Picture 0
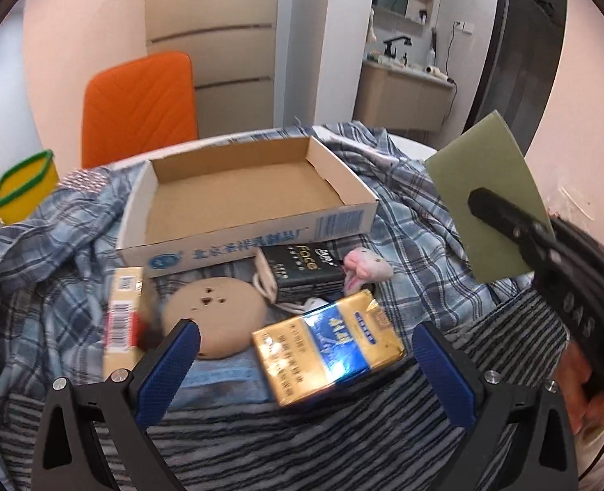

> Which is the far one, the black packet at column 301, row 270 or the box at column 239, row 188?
the box
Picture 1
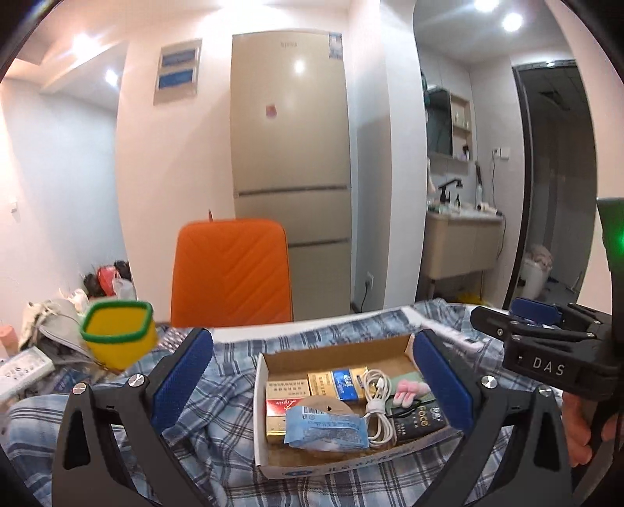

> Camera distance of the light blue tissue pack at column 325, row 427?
0.182 meters
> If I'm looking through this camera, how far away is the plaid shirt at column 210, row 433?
0.212 meters
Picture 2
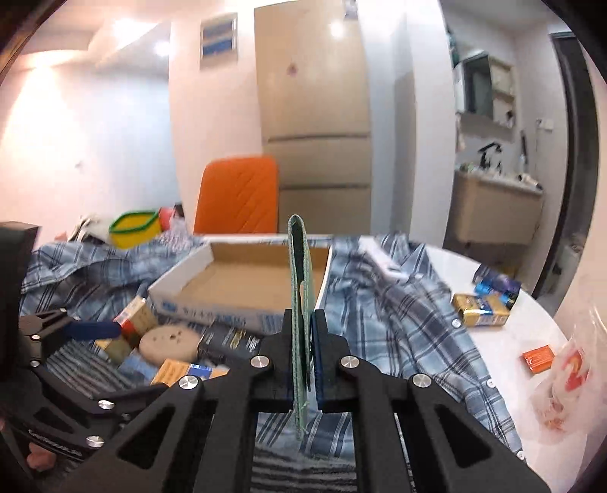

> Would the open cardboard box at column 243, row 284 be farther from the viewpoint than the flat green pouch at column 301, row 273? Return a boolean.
true
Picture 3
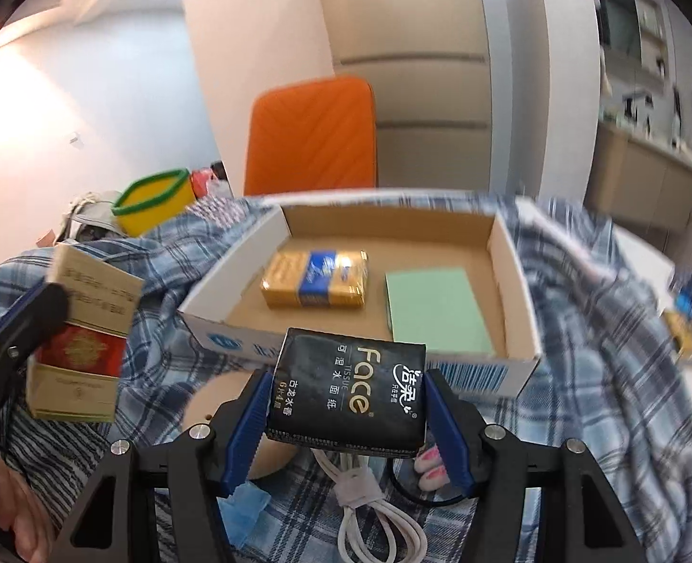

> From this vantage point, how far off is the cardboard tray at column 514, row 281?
0.188 meters
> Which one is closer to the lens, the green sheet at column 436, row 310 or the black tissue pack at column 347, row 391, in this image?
the black tissue pack
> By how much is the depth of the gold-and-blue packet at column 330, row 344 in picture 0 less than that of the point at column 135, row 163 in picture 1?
1.035 meters
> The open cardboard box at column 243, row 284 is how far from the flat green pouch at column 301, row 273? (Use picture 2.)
0.275 meters
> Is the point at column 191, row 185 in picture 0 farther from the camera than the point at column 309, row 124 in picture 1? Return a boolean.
false
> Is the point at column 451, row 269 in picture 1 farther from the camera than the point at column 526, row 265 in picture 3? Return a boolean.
true
